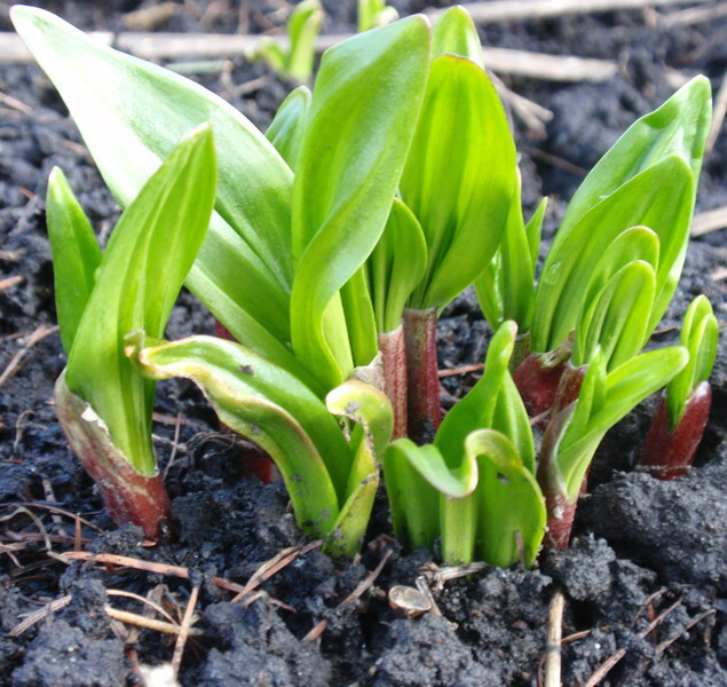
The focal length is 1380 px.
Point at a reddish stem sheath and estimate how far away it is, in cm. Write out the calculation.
Position in the image: (113, 470)
Endpoints: (55, 386), (166, 538)
Size in pixels = √((166 - 55)² + (538 - 386)²) = 188 px
Actual size ≈ 4.3 cm
Depth = focal length · actual size / size in pixels = 1380 · 4.3 / 188 = 31.6 cm
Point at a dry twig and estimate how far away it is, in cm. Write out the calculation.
Position in the image: (142, 567)
Endpoints: (64, 553), (243, 587)
Size in pixels = √((243 - 64)² + (587 - 553)²) = 182 px
Actual size ≈ 4.2 cm
Depth = focal length · actual size / size in pixels = 1380 · 4.2 / 182 = 31.8 cm
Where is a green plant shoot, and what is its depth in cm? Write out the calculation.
Position in the image: (117, 309)
Endpoints: (117, 519), (192, 134)
Size in pixels = √((192 - 117)² + (519 - 134)²) = 392 px
Actual size ≈ 8.4 cm
Depth = focal length · actual size / size in pixels = 1380 · 8.4 / 392 = 29.6 cm
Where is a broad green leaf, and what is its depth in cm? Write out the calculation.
Position in the image: (352, 179)
Endpoints: (307, 364), (386, 28)
Size in pixels = √((386 - 307)² + (364 - 28)²) = 345 px
Actual size ≈ 7.2 cm
Depth = focal length · actual size / size in pixels = 1380 · 7.2 / 345 = 28.8 cm
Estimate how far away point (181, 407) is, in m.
0.40
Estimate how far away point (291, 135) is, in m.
0.34
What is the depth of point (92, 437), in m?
0.30
